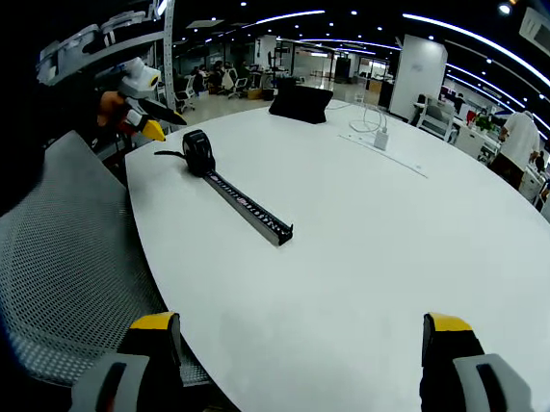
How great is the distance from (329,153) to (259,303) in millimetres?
398

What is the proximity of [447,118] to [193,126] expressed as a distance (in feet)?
10.44

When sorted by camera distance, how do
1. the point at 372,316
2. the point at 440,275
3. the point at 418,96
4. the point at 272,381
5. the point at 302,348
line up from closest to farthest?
the point at 272,381 → the point at 302,348 → the point at 372,316 → the point at 440,275 → the point at 418,96

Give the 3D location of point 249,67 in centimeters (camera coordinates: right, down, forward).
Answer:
(-71.5, -349.2, 428.8)

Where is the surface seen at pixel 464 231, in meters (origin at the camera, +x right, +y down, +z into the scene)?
(0.379, 0.043, 0.276)

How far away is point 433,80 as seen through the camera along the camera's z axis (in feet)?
10.54

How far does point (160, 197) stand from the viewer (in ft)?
1.17

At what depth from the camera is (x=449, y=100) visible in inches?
125.36

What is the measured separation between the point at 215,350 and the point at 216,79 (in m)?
5.48

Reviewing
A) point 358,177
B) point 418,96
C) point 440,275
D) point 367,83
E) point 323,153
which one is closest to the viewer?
point 440,275

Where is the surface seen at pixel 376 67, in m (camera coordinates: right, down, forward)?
(2.790, -4.147, 4.436)

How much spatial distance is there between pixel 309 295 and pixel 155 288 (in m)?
0.20

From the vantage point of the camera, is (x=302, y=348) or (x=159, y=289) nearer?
(x=302, y=348)

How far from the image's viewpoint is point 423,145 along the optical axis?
2.051 ft

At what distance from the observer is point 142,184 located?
15.71 inches

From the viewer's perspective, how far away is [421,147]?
1.969 feet

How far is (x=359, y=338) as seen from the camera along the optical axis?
166 millimetres

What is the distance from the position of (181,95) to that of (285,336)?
4.44 metres

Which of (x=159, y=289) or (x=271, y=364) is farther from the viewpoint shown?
(x=159, y=289)

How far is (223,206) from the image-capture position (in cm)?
32.9

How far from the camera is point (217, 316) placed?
191 mm

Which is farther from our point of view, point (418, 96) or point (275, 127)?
point (418, 96)

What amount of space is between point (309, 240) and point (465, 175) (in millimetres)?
659
